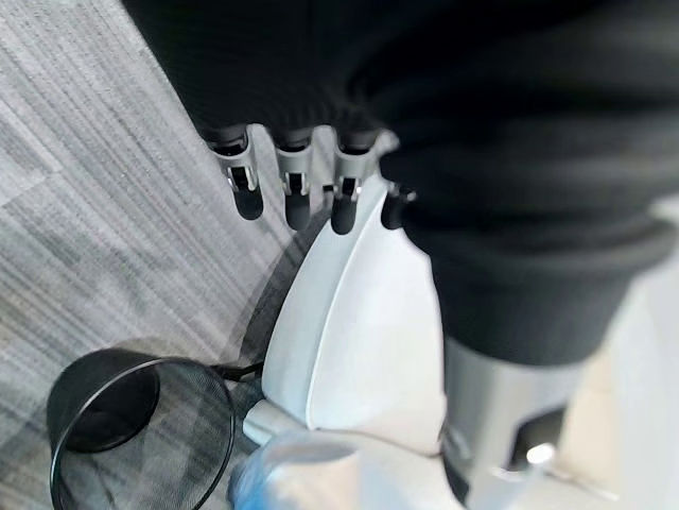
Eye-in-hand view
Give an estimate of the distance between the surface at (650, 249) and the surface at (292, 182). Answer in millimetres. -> 141 mm.
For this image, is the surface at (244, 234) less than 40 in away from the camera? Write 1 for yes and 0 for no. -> 1
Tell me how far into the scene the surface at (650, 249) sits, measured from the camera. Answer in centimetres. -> 5.2 cm.
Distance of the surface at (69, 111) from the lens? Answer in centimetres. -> 50.5 cm.
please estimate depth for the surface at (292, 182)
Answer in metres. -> 0.164 m.
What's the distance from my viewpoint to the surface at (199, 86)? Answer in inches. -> 2.8 in.
